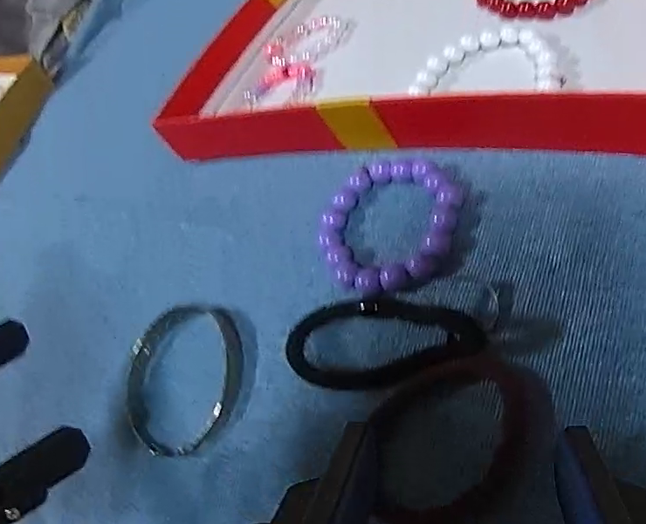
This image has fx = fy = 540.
Can you estimate how far pixel <223, 363> is from pixel <199, 33>?
A: 11.6 centimetres B: 7.0 centimetres C: 19.2 centimetres D: 31.9 centimetres
D: 31.9 centimetres
If I'm looking through this camera, how far away is pixel <223, 363>?
A: 20.3 centimetres B: 44.2 centimetres
A: 20.3 centimetres
Is pixel <560, 397> further back in the scene than pixel <199, 33>?
A: No B: Yes
A: No
